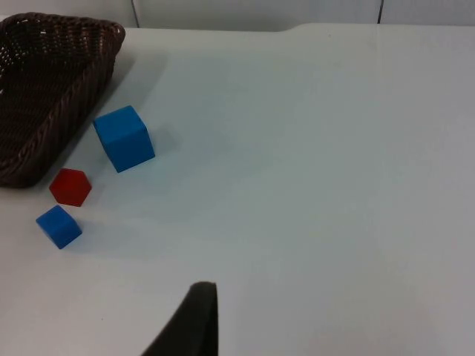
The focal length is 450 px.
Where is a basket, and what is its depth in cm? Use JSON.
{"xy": [58, 58], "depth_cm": 68.7}
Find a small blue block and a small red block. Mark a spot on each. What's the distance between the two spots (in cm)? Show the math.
Small blue block: at (122, 133), depth ≈ 51.6 cm
Small red block: at (70, 188), depth ≈ 49.8 cm
Gap in the image plane ≈ 8.2 cm
Depth gap = 51.6 − 49.8 = 1.8 cm
Distance = √(gap in the image plane² + depth gap²) = √(8.2² + 1.8²) = 8.4 cm
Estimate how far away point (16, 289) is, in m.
0.45
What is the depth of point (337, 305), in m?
0.42
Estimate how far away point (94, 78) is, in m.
0.59
